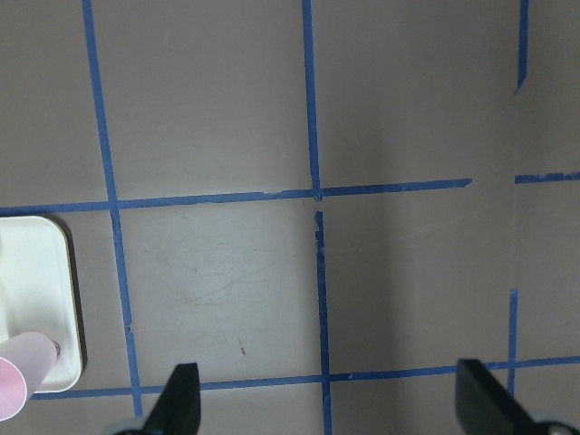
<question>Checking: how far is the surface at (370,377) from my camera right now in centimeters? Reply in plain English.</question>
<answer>I'd estimate 54.2 cm.</answer>
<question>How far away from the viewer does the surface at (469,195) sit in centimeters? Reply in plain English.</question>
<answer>Somewhere near 50.6 cm.</answer>
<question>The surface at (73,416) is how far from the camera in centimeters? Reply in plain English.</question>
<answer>Its depth is about 53.8 cm.</answer>
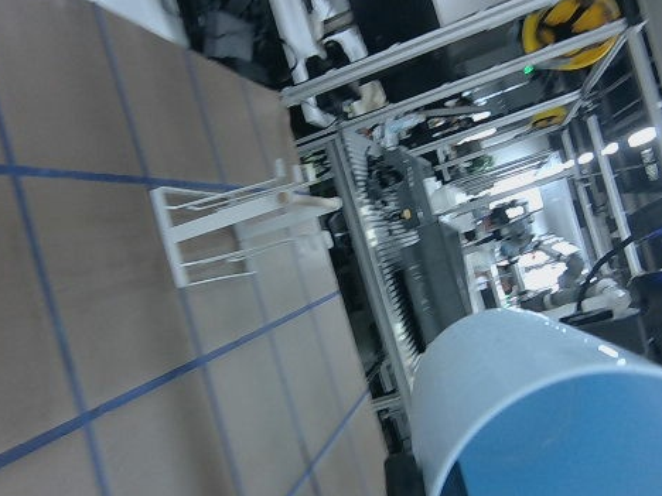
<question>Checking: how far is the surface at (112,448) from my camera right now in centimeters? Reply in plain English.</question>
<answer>I'd estimate 64.4 cm.</answer>
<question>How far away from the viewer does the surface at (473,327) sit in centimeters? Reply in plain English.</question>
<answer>Somewhere near 20.2 cm.</answer>
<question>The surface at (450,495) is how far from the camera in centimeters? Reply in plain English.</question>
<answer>Its depth is about 13.5 cm.</answer>
